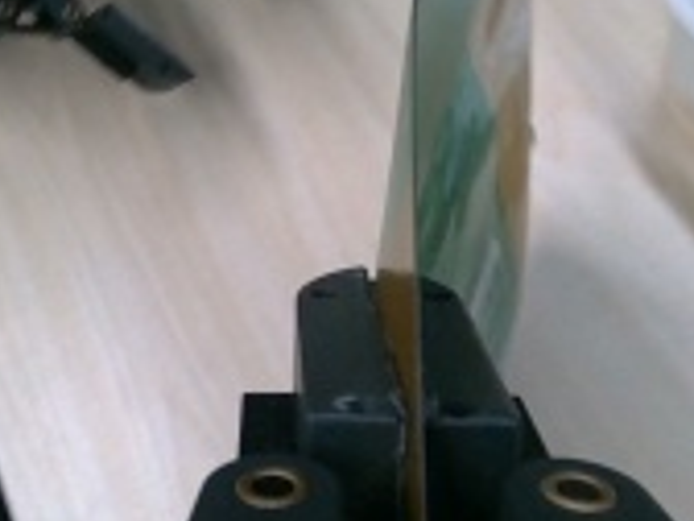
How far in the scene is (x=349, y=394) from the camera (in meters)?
0.085

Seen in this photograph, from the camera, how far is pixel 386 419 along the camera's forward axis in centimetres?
8.1

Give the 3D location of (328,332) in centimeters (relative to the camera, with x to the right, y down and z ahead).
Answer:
(-0.2, 0.8, 9.9)

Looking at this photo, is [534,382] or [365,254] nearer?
[534,382]

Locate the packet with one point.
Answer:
(468, 88)

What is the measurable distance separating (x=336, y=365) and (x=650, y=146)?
0.880ft

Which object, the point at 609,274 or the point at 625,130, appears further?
the point at 625,130

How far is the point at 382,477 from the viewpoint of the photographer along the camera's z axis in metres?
0.081

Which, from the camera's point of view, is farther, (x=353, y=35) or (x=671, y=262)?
(x=353, y=35)

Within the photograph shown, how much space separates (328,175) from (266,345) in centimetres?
7.1

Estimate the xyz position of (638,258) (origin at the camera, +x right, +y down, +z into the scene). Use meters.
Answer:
(0.099, -0.001, 0.315)

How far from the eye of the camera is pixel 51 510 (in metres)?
0.311

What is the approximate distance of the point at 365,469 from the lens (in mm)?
81

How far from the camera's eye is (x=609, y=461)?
0.291 meters

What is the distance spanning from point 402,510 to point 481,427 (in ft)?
0.033

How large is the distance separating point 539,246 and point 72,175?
0.189 metres

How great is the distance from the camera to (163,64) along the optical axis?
309 mm

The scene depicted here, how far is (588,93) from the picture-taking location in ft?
1.125
